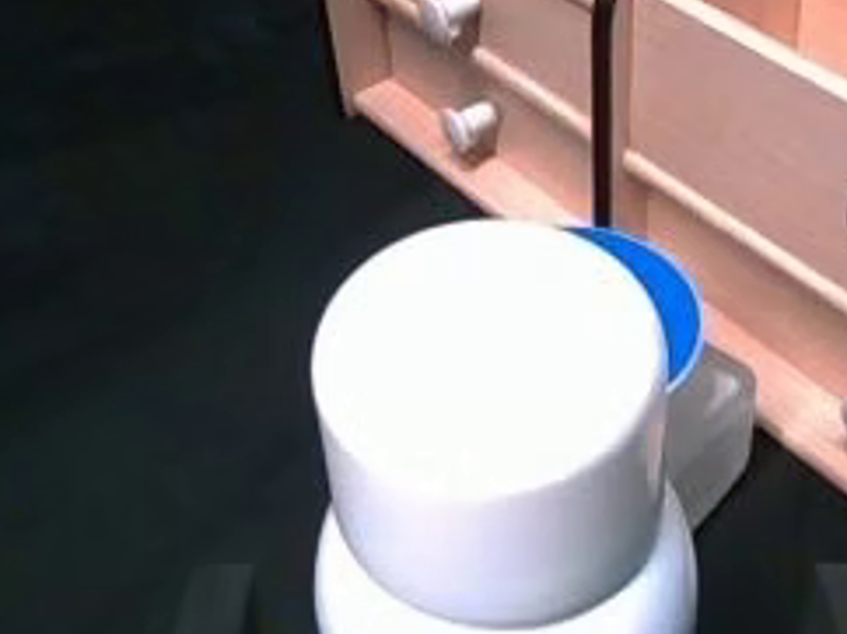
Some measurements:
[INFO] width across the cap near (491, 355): 3.2 centimeters
